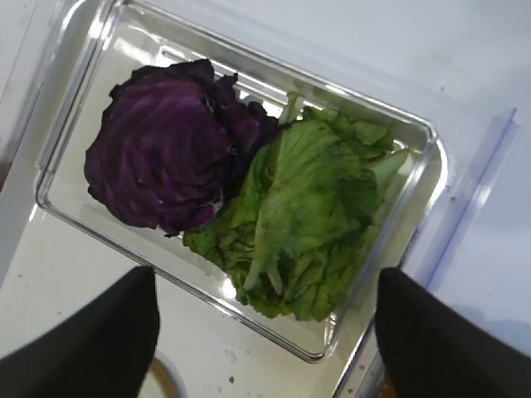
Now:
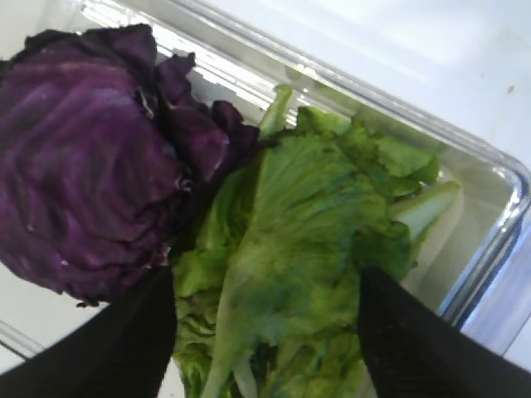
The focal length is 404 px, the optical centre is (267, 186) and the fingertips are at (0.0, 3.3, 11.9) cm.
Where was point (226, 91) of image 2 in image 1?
[257, 99]
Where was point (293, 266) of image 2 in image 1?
[303, 204]
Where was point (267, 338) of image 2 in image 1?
[288, 252]
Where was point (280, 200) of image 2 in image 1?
[293, 162]
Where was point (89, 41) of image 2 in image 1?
[172, 70]
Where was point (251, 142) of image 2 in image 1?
[273, 127]
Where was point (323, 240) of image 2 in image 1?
[321, 185]
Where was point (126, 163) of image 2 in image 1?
[198, 138]
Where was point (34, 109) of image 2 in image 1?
[141, 111]
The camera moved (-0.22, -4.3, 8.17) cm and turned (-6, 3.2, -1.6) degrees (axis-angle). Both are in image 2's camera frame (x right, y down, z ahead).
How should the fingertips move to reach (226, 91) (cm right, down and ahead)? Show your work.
Match in image 1: (257, 99)
Lens distortion: small
Corrected for the turn = (257, 99) rotated by (6, -3.2, 1.6) degrees = (237, 53)
Parallax in y = 53 − 91 = -38 px
Pixels from centre = 53 − 186 = -133 px
Depth = (focal length × move down − pixels from centre × move ahead) ÷ parallax = (404 × (-4.3) − (-133) × 8.17) ÷ (-38) = (-1737.2 − (-1086.61)) ÷ (-38) = -650.59 ÷ (-38) = 17.1 cm
Right of the camera = (x − centre x) × depth ÷ focal length = (226 − 267) × 17.1 ÷ 404 = -1.7 cm
Down from the camera = (y − centre y) × depth ÷ focal length = (91 − 186) × 17.1 ÷ 404 = -4.0 cm
Offset = (right, down, depth) − fingertips = (-1.7, -4.0, 17.1) − (0.0, 3.3, 11.9) = (-1.7, -7.3, 5.2) cm
Between the fingers? no
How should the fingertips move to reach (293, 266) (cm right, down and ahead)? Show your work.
Match in image 1: (303, 204)
Lens distortion: small
Corrected for the turn = (303, 204) rotated by (6, -3.2, 1.6) degrees = (280, 162)
Parallax in y = 162 − 266 = -104 px
Pixels from centre = 162 − 186 = -24 px
Depth = (focal length × move down − pixels from centre × move ahead) ÷ parallax = (404 × (-4.3) − (-24) × 8.17) ÷ (-104) = (-1737.2 − (-196.08)) ÷ (-104) = -1541.12 ÷ (-104) = 14.8 cm
Right of the camera = (x − centre x) × depth ÷ focal length = (293 − 267) × 14.8 ÷ 404 = 1.0 cm
Down from the camera = (y − centre y) × depth ÷ focal length = (266 − 186) × 14.8 ÷ 404 = 2.9 cm
Offset = (right, down, depth) − fingertips = (1.0, 2.9, 14.8) − (0.0, 3.3, 11.9) = (1.0, -0.4, 2.9) cm
Between the fingers? no
